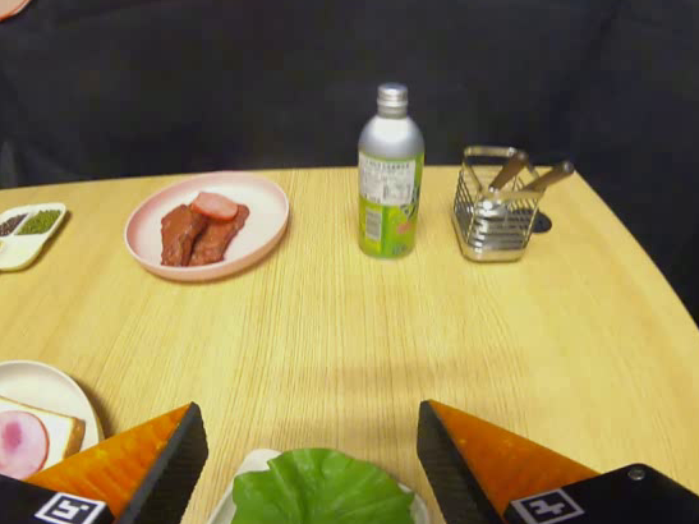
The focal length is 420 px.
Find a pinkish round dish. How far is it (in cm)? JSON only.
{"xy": [249, 189], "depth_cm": 57.0}
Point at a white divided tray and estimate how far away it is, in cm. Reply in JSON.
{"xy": [23, 244], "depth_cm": 50.7}
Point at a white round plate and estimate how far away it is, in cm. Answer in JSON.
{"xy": [23, 381], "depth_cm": 30.4}
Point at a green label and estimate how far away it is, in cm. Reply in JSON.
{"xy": [391, 177], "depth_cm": 36.4}
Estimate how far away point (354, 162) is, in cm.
70.1
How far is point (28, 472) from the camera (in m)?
0.218
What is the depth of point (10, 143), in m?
0.880
